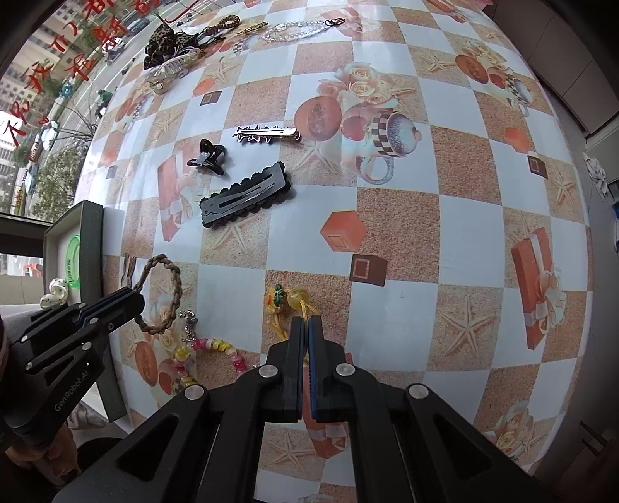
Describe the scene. Hair clips, bracelets and other small accessories are spread on a table with a checkered cloth printed with starfish, cups and gift boxes. Dark gripper jaws reach in from the bottom, and another black gripper is at the left near a grey box. A window with red writing on it looks out on a street and buildings at the upper left.
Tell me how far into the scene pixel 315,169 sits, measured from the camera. 17.5 centimetres.
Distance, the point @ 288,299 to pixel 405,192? 11.6 centimetres.
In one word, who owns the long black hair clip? Unknown
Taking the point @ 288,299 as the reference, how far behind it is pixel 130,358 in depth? 4.7 centimetres.
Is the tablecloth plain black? No, it has a light checkered pattern with printed pictures.
